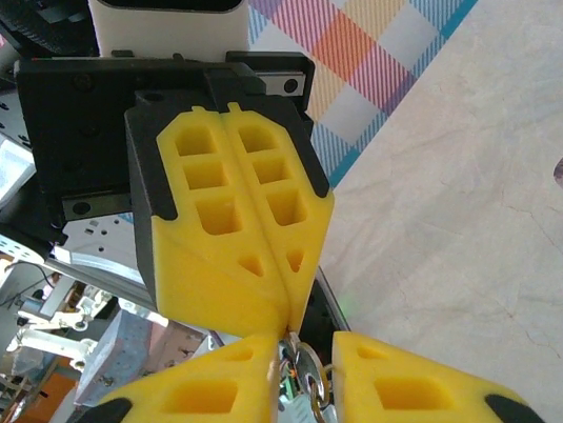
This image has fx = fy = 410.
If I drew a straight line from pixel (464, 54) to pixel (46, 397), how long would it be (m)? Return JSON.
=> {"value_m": 3.923}
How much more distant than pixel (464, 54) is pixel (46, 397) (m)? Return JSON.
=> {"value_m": 2.800}
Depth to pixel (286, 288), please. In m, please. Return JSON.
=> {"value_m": 0.099}
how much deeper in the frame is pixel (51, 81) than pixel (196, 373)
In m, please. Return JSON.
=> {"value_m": 0.043}
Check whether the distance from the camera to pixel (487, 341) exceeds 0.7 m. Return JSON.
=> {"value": false}
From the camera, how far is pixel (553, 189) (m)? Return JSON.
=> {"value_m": 0.371}
